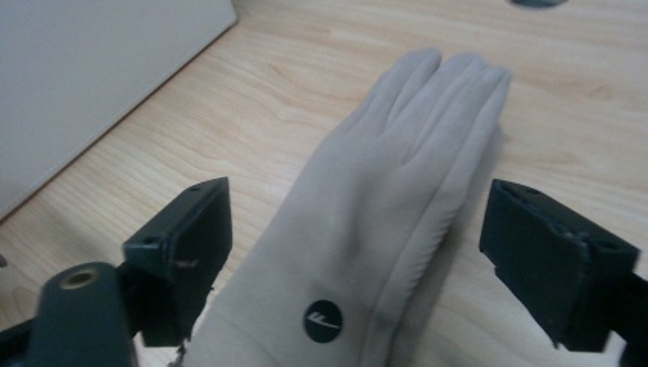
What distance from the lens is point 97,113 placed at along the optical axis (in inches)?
9.71

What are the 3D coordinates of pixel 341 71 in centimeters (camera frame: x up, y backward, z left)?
(8.7, -25.8, -1.4)

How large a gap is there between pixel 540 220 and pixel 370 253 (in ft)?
0.27

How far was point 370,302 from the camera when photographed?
0.451ft

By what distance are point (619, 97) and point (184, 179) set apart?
280 millimetres

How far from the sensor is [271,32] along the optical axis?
30.4 cm

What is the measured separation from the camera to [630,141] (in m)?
0.18

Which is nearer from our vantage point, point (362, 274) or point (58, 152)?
point (362, 274)

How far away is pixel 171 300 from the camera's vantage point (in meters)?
0.07

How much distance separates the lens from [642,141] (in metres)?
0.18

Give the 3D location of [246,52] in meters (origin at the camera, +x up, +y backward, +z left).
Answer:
(0.115, -0.293, 0.068)

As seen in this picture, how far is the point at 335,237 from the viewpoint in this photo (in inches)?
5.95

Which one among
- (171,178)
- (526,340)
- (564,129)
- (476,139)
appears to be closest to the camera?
(526,340)

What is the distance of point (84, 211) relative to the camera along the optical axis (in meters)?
0.22

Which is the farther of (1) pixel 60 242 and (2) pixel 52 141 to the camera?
(2) pixel 52 141

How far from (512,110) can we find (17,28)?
0.30 meters

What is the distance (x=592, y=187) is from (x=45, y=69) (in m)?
0.33
